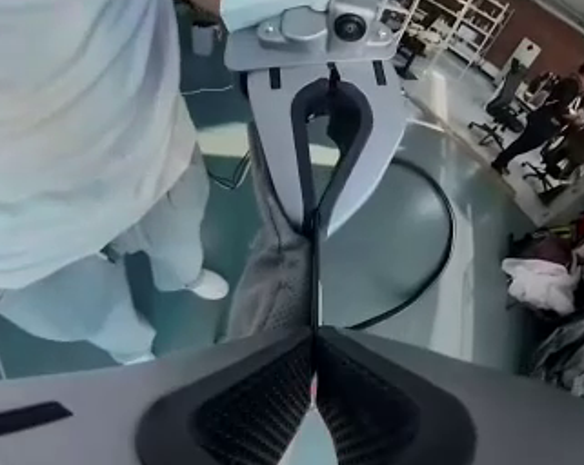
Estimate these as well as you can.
Operator: Please compare the spot at (495, 247) and the spot at (372, 146) and say which is nearer to the camera.
Robot: spot at (372, 146)
Operator: From where the camera sits, does the spot at (372, 100) lie nearer than the spot at (370, 220)?
Robot: yes
Operator: Quick sanity check: the spot at (510, 329) more than 9.2 feet out from the camera?
Robot: no
Operator: What distance separates the spot at (417, 240) from the camera (feet)? Number only.
Robot: 5.0
Operator: Could you estimate how far the spot at (377, 304) is from the camera (feet)? Number only.
Robot: 4.1
